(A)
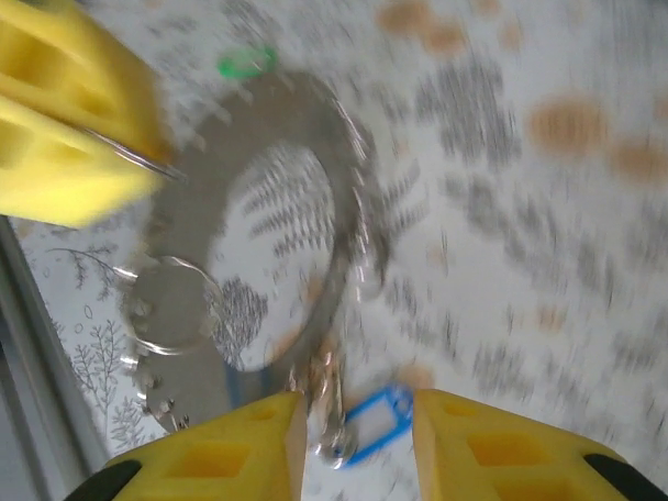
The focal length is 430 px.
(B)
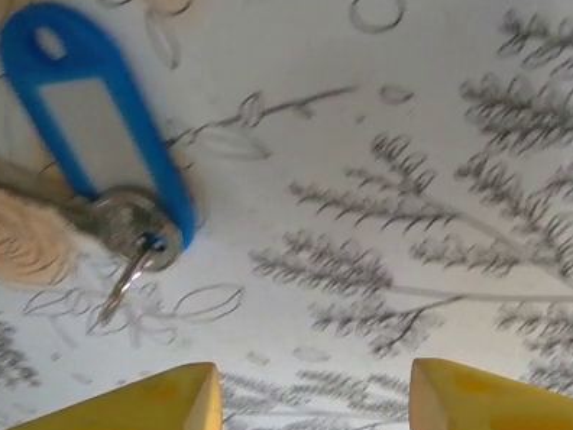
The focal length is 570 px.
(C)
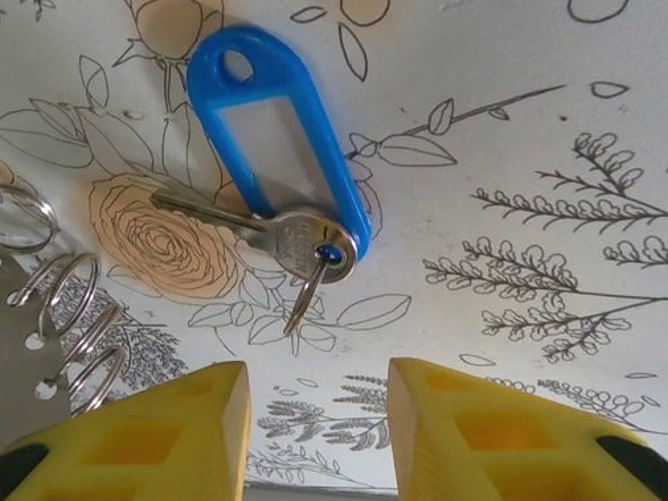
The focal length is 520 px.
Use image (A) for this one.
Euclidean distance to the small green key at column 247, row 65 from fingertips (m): 0.307
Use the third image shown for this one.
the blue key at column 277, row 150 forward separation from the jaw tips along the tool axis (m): 0.013
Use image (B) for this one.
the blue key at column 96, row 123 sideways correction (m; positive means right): -0.035
